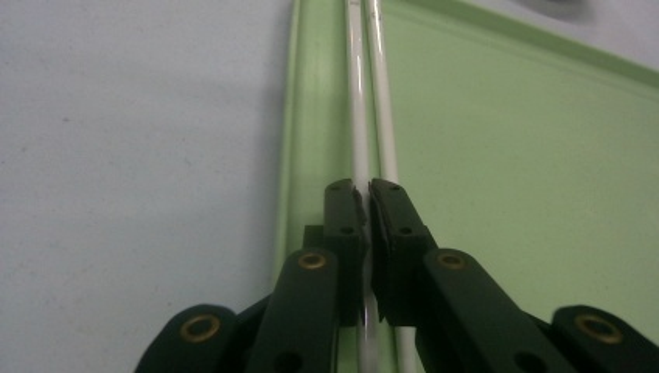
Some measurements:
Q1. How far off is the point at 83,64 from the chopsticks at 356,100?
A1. 10.3 cm

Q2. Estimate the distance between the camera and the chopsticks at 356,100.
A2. 14.5 cm

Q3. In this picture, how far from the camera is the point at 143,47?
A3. 12.9 cm

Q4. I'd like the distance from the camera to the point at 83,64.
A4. 11.8 cm

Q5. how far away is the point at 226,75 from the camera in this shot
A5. 13.4 cm

